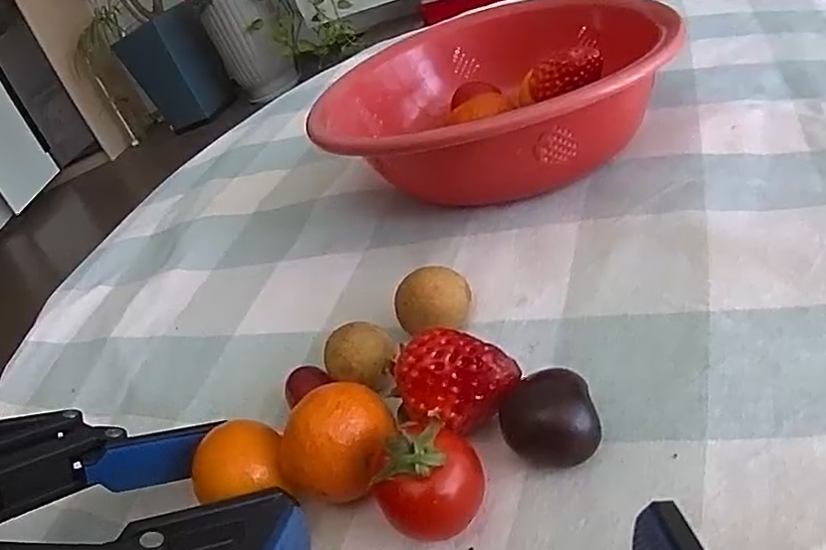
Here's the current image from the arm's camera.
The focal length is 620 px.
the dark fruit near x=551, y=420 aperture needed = 0.027 metres
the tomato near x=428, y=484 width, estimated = 0.029 metres
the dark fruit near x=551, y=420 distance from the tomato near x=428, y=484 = 0.039 metres
